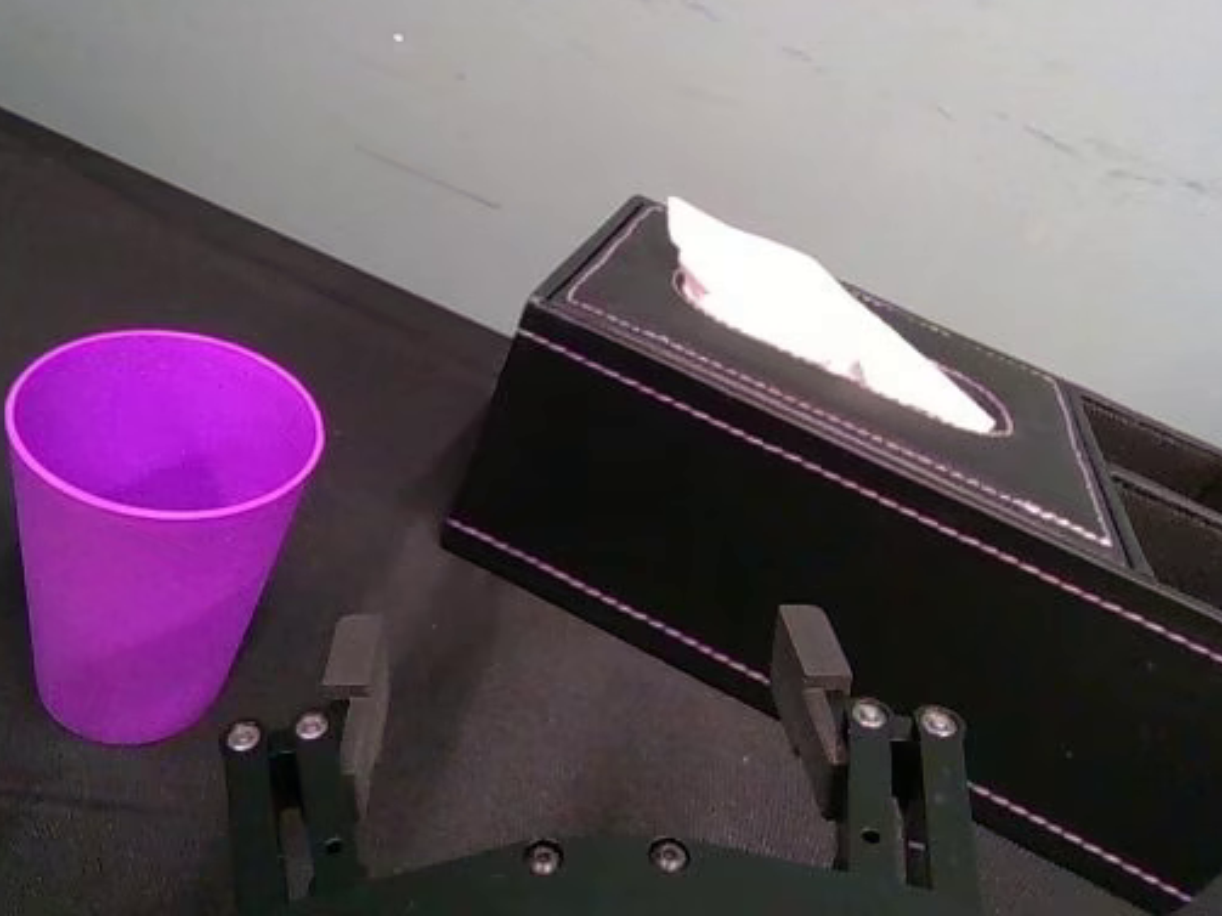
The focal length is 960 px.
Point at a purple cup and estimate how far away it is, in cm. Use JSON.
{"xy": [161, 448], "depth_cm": 23.7}
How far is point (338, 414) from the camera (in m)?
0.356
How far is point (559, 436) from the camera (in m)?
0.279
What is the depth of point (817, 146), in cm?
61.2
